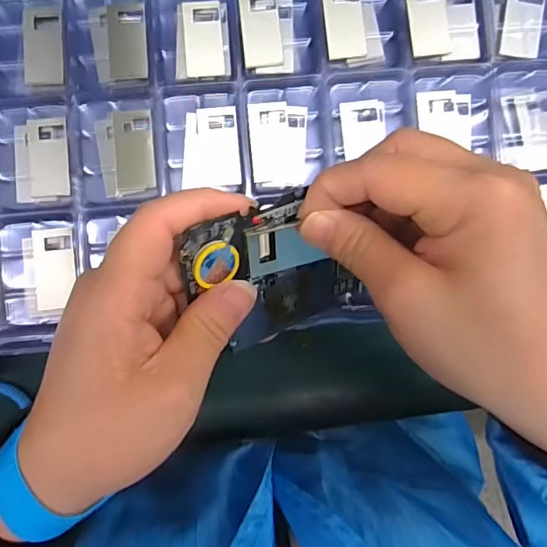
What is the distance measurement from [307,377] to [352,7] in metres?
0.26

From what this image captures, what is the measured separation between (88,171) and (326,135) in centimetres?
13.4

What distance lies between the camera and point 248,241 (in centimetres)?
19.9

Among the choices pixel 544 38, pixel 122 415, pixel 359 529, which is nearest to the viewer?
pixel 122 415

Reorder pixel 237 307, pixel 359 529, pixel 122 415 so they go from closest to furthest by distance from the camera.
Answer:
pixel 122 415, pixel 237 307, pixel 359 529

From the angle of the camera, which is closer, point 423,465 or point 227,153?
point 227,153

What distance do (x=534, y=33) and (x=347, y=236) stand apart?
0.20 metres

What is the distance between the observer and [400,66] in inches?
10.75

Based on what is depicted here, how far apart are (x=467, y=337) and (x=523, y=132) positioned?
179 millimetres

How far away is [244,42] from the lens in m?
0.27

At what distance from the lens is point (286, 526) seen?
23.4 cm

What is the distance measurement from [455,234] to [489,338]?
3.4 cm

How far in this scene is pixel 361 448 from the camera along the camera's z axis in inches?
13.37

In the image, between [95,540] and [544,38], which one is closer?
[95,540]

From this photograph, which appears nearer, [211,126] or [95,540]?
[95,540]

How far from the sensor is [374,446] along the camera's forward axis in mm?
346

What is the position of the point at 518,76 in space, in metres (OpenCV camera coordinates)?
(0.138, -0.112, 0.287)

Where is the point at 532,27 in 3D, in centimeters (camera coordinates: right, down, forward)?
(14.6, -14.0, 28.6)

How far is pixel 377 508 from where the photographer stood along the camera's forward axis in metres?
0.24

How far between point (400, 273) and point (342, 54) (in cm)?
15.6

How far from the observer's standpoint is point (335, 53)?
0.887ft

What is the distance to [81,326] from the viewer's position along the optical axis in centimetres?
16.7

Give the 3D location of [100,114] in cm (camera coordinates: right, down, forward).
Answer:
(-9.7, -8.9, 26.2)
